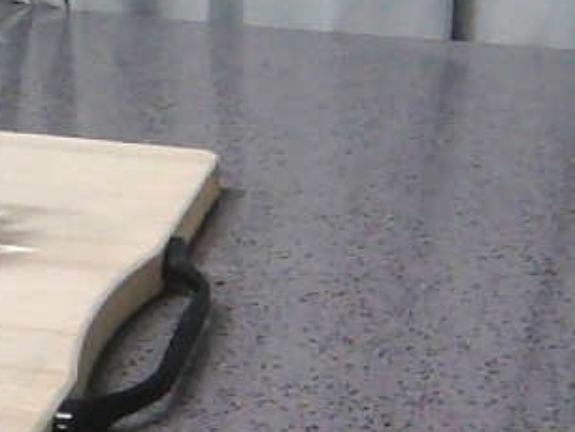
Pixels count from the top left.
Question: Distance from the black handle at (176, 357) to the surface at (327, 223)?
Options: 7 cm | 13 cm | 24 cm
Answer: 13 cm

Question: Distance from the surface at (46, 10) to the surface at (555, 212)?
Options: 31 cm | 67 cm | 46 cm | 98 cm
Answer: 46 cm

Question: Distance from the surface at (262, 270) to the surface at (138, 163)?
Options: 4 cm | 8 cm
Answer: 8 cm

